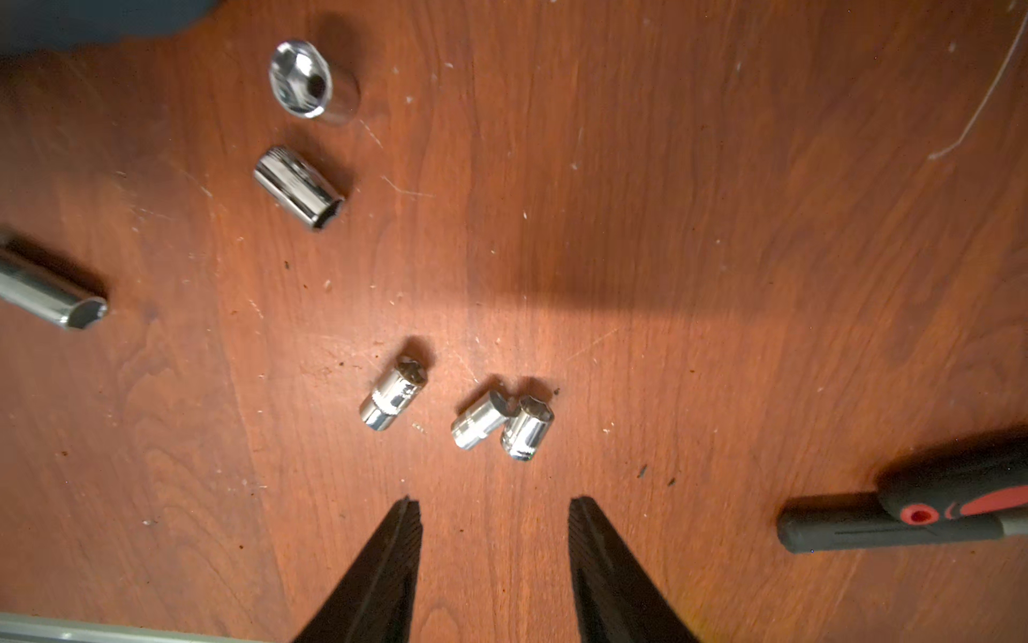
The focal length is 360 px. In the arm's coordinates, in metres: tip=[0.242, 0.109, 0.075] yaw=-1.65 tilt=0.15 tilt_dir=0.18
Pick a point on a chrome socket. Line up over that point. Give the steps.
Chrome socket: at (401, 382)
Going straight down, the gripper lands at: (509, 393)
Gap right in the picture ≈ -0.043 m
Gap up in the picture ≈ 0.010 m
Picture right, in the arm's axes = (cos(yaw), sin(yaw)) = (cos(-1.65), sin(-1.65)) = (-0.079, -0.997)
Picture up, in the arm's axes = (-sin(yaw), cos(yaw)) = (0.997, -0.079)
Move = gap right × picture right + gap up × picture up = -0.043 × (-0.079, -0.997) + 0.010 × (0.997, -0.079) = (0.013, 0.042) m
New position = tip + move = (0.242, 0.109) + (0.013, 0.042) = (0.255, 0.151) m
Distance to move = √(0.013² + 0.042²) = 0.044 m
Lined up to begin with (within 0.02 m)? 0.044 ≥ 0.02, so no
